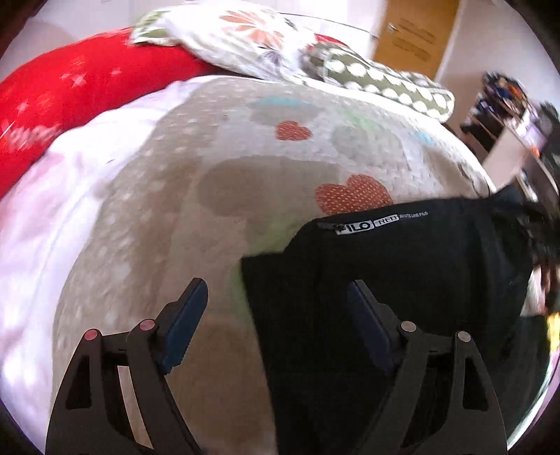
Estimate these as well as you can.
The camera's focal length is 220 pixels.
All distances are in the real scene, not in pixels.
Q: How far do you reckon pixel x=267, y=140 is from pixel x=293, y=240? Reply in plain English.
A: Somewhere around 5.1 in.
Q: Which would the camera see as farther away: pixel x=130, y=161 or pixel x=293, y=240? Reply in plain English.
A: Pixel x=130, y=161, it's more distant.
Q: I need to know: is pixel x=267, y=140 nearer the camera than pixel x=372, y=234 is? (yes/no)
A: no
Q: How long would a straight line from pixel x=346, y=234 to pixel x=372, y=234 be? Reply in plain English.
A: approx 1.0 in
